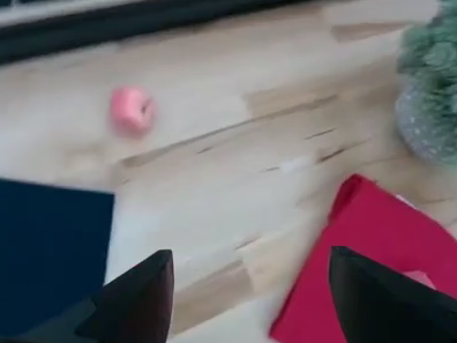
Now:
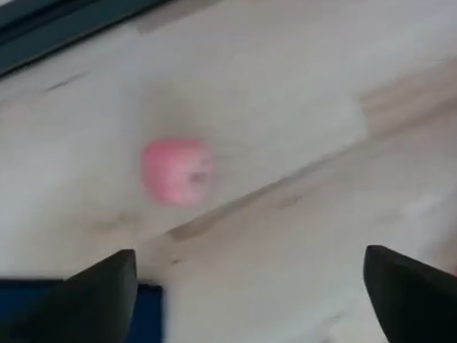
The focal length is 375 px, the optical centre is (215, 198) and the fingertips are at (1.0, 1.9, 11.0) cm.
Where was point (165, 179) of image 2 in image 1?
[124, 106]
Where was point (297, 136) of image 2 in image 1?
[207, 112]
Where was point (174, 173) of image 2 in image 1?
[131, 99]
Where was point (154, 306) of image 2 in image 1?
[107, 207]
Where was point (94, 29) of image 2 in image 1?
[90, 39]
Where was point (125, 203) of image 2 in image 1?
[95, 138]
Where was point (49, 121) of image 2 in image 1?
[55, 84]
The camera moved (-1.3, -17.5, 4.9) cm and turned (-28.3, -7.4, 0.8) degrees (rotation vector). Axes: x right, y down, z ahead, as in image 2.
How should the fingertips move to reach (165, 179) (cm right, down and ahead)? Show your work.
In image 1: (124, 106)
Lens distortion: small
Without the rotation = (124, 106) rotated by (28.3, 7.4, -0.8) degrees = (152, -132)
Parallax in y = -132 - 179 = -311 px
Pixels from centre = -132 - 198 = -330 px
Depth = (focal length · move down - pixels from centre · move ahead) / parallax = (375 · (-17.5) - (-330) · 4.9) / (-311) = (-6562.5 - (-1617)) / (-311) = -4945.5 / (-311) = 15.9 cm
Right of the camera = (x - centre x) · depth / focal length = (165 - 215) · 15.9 / 375 = -2.1 cm
Down from the camera = (y - centre y) · depth / focal length = (179 - 198) · 15.9 / 375 = -0.8 cm
Offset = (right, down, depth) - fingertips = (-2.1, -0.8, 15.9) - (1.0, 1.9, 11.0) = (-3.1, -2.7, 4.9) cm
Would the fingertips close on that exact spot? no
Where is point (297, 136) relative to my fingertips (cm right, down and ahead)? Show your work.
In image 1: (207, 112)
Lens distortion: small
Without the rotation = (207, 112) rotated by (28.3, 7.4, -0.8) degrees = (258, -132)
Parallax in y = -132 - 136 = -268 px
Pixels from centre = -132 - 198 = -330 px
Depth = (focal length · move down - pixels from centre · move ahead) / parallax = (375 · (-17.5) - (-330) · 4.9) / (-268) = (-6562.5 - (-1617)) / (-268) = -4945.5 / (-268) = 18.5 cm
Right of the camera = (x - centre x) · depth / focal length = (297 - 215) · 18.5 / 375 = 4.0 cm
Down from the camera = (y - centre y) · depth / focal length = (136 - 198) · 18.5 / 375 = -3.1 cm
Offset = (right, down, depth) - fingertips = (4.0, -3.1, 18.5) - (1.0, 1.9, 11.0) = (3.0, -5.0, 7.5) cm
Would the fingertips close on that exact spot? no
